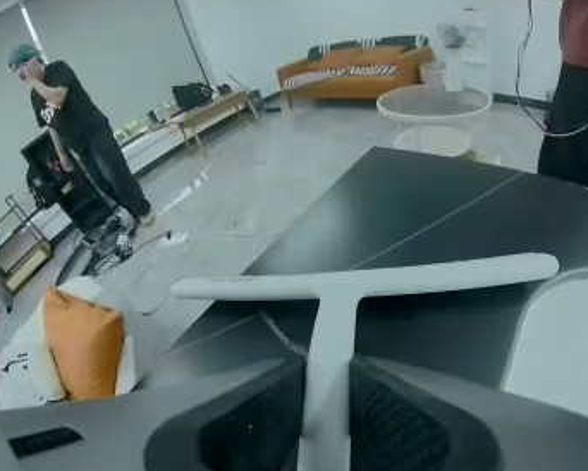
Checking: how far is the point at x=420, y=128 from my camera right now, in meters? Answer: 1.241 m.
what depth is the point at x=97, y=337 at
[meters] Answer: 0.741 m.
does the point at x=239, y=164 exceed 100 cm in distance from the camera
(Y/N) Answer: Y.
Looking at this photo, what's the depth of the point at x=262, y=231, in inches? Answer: 61.4 in.
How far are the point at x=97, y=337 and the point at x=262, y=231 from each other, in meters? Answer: 1.009 m.
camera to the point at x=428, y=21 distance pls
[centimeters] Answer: 192.5 cm.
